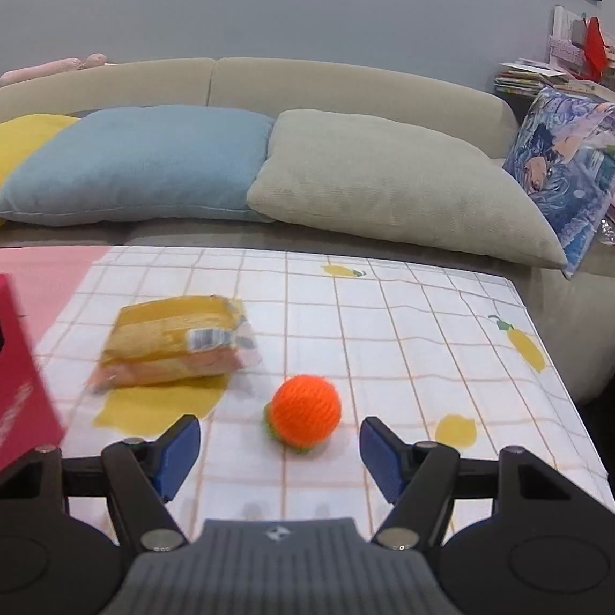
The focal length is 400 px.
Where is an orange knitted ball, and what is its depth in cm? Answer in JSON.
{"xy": [306, 407], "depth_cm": 22.6}
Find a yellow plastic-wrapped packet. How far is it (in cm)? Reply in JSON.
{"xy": [175, 342], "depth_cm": 26.2}
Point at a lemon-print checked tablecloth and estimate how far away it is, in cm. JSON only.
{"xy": [422, 331], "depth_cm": 35.7}
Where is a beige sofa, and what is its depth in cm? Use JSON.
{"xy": [341, 84], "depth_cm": 101.1}
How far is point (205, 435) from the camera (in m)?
0.250
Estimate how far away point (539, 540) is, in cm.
5.0
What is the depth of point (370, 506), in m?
0.213
